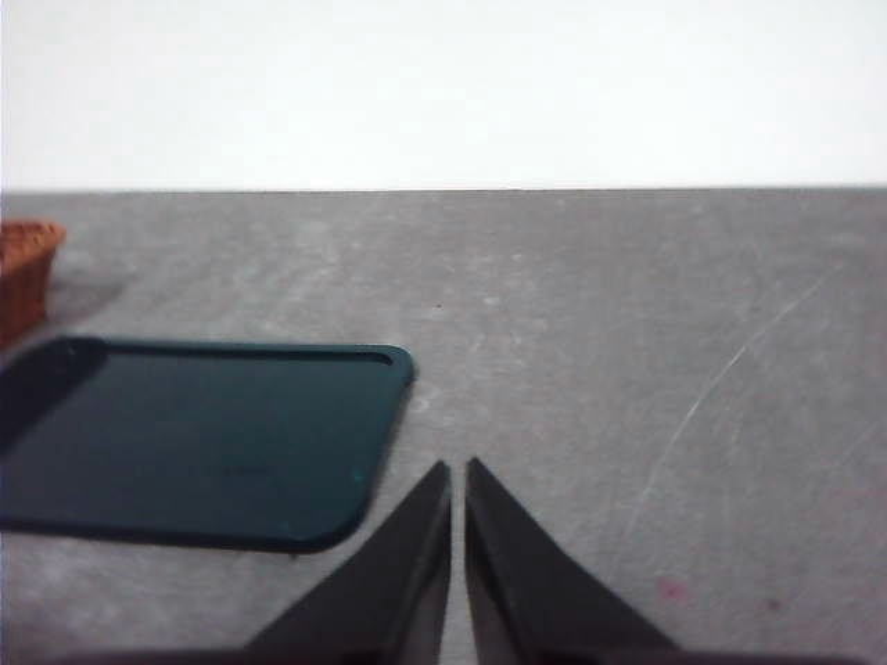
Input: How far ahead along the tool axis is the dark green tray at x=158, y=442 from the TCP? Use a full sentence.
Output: The gripper's remaining advance to be level with the dark green tray at x=158, y=442 is 19.4 cm.
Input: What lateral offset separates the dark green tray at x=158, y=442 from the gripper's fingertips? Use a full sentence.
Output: The lateral move that lines the hand up with the dark green tray at x=158, y=442 is 16.2 cm left.
